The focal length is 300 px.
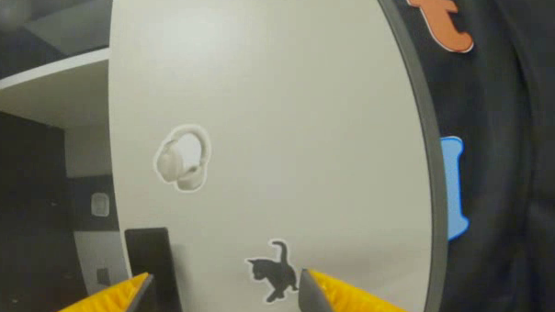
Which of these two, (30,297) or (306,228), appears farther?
(30,297)

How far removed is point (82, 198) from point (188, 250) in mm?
431

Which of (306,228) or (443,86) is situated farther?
(443,86)

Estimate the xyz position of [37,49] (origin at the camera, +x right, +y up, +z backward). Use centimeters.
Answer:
(-42.8, 22.9, -37.2)

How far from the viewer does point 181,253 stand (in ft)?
0.645

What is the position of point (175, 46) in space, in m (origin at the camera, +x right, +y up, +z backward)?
(-0.079, 0.101, -0.211)

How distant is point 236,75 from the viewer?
8.47 inches

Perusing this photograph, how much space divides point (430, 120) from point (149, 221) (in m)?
0.246

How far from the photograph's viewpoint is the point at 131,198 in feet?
0.635

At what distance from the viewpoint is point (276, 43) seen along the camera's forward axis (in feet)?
0.731

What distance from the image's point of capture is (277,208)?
210mm

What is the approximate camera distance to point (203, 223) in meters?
0.201

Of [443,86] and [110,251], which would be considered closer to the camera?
[110,251]

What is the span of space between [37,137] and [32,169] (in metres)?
0.069

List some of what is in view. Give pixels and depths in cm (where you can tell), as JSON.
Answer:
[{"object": "cat sticker", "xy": [272, 270], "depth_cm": 20.6}, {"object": "pale shelf", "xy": [48, 83]}, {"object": "headphone sticker", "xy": [183, 158], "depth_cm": 20.3}]

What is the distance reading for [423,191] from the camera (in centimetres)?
22.6

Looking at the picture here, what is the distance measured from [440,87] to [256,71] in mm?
691

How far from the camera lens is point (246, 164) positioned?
209 millimetres
